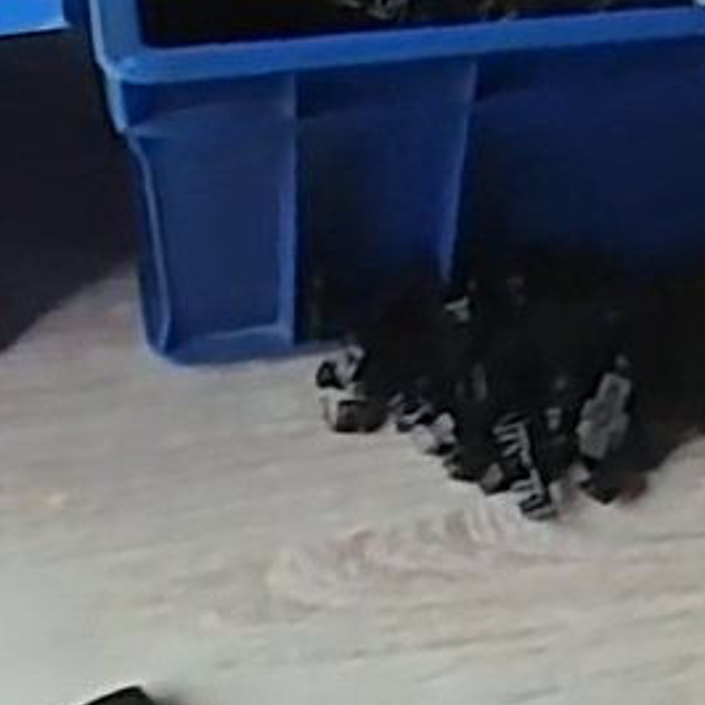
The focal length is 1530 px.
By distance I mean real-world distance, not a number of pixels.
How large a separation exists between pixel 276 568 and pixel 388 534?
0.112ft

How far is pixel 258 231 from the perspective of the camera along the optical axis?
1.508ft

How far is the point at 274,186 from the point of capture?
1.458 ft

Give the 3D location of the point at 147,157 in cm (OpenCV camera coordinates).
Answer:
(-5.6, -5.4, 42.5)

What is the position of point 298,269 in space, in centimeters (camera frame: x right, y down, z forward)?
(-1.6, -2.5, 46.6)

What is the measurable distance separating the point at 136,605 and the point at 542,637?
0.114 m

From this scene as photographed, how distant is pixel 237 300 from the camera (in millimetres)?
480

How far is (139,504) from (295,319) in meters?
0.074

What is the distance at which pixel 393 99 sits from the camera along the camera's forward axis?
16.42 inches

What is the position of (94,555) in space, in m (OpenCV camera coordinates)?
(-0.074, 0.058, 0.451)

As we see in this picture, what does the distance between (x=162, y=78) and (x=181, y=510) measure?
0.434ft

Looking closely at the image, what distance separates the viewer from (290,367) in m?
0.496

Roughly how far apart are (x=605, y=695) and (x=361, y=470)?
10.0 centimetres

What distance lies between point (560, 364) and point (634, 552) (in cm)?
6.1

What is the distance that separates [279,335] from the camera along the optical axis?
493mm

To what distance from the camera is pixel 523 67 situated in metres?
0.424

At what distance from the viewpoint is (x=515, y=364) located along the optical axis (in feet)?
1.550

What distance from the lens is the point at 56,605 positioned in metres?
0.439
